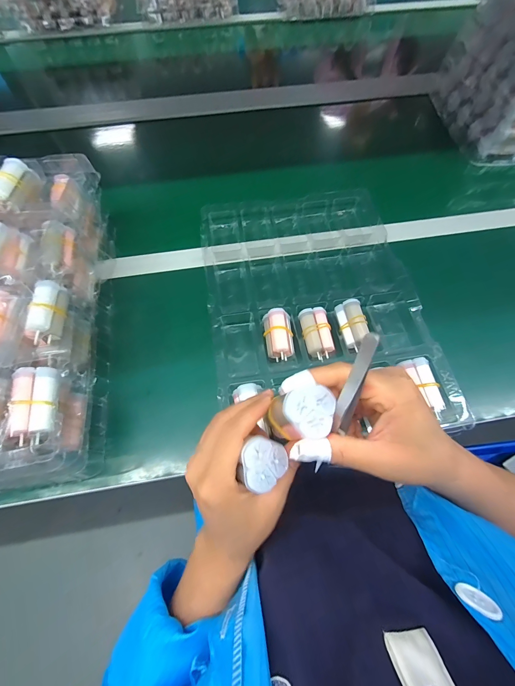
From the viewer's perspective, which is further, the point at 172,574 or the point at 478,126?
the point at 478,126

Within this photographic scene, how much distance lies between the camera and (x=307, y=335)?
37.4cm

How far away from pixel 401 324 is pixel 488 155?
0.45 m

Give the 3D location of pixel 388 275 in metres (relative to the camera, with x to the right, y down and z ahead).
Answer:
(0.196, -0.100, 0.432)

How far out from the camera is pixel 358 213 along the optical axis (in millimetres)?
490

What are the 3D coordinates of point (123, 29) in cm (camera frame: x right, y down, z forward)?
(-38.2, -89.7, 82.7)

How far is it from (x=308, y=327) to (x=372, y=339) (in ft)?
0.68

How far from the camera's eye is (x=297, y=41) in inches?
35.24

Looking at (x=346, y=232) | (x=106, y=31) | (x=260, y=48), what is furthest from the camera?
(x=260, y=48)

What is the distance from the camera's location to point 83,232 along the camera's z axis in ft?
1.33

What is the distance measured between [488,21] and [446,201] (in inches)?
11.22

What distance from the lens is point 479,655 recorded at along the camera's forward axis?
5.57 inches

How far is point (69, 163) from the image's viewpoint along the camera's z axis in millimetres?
388

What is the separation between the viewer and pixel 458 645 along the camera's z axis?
0.15m

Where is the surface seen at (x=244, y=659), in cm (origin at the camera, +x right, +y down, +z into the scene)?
(-0.7, 17.6, 16.1)

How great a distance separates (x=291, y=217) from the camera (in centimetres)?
49.4

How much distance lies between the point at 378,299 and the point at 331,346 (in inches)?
4.74

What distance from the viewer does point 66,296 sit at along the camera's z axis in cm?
32.8

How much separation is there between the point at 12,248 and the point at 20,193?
0.224ft

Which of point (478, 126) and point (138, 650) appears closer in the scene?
point (138, 650)

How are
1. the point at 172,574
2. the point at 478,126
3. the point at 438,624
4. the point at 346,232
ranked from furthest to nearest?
the point at 478,126 > the point at 346,232 > the point at 172,574 > the point at 438,624

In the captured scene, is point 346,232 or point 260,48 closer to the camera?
point 346,232

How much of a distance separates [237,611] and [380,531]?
0.11 m
